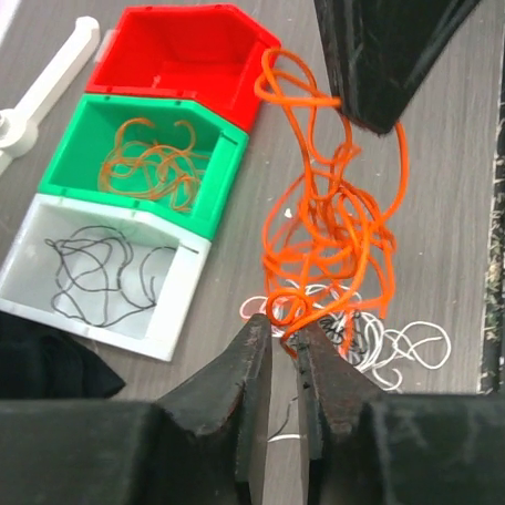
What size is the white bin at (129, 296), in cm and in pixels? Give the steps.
Physical span ≈ 18.5 cm
Edges: (14, 242), (190, 298)
Span in pixels = √((190 - 14)² + (298 - 242)²) = 185 px
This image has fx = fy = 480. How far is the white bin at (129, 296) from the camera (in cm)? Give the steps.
Depth = focal length · physical span / span in pixels = 480 · 18.5 / 185 = 48.0 cm
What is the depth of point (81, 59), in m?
0.637
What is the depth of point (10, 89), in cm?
67.3
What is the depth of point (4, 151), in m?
0.602
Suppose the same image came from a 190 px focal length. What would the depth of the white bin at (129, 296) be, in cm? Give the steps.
Depth = focal length · physical span / span in pixels = 190 · 18.5 / 185 = 19.0 cm
